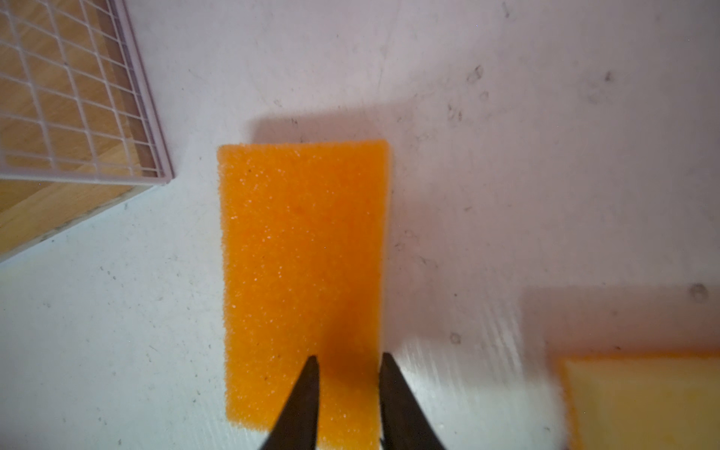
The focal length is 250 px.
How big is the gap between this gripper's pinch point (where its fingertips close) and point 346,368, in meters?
0.004

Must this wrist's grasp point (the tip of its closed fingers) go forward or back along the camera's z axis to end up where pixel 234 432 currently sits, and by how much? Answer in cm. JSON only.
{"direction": "forward", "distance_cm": 4.5}

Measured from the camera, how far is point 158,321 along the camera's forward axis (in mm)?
147

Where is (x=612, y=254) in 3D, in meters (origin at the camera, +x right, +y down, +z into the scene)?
(0.093, 0.010, 0.088)

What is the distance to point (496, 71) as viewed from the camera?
0.092 metres

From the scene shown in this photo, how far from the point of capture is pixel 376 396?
0.096 m

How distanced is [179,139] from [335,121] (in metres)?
0.084

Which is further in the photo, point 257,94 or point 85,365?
point 85,365

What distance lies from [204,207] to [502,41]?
0.146 metres

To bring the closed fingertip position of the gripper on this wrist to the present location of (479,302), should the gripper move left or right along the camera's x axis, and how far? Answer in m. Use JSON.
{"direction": "right", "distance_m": 0.055}

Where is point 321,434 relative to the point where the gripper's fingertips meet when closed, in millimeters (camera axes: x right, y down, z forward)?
(-9, 29, 7)

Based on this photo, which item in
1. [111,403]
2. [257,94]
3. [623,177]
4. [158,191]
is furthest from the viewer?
[111,403]

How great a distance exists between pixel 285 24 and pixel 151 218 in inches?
4.64

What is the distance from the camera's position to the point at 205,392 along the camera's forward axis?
14.2cm

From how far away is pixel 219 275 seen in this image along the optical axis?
0.434 feet

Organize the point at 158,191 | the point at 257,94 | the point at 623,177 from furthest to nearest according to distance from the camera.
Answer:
the point at 158,191 → the point at 257,94 → the point at 623,177

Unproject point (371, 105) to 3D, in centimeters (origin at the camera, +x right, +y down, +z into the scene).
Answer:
(1.1, -4.6, 10.5)

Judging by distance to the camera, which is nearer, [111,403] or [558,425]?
[558,425]

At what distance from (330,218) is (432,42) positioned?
0.075 m

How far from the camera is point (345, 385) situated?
9.8 cm

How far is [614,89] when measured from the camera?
8.4 cm

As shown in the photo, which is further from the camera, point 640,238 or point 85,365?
point 85,365

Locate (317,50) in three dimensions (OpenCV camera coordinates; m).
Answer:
(-0.012, -0.070, 0.108)

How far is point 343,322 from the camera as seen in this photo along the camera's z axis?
0.312 feet

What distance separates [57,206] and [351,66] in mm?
177

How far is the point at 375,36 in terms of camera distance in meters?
0.102

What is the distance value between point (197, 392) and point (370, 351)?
11.4 cm
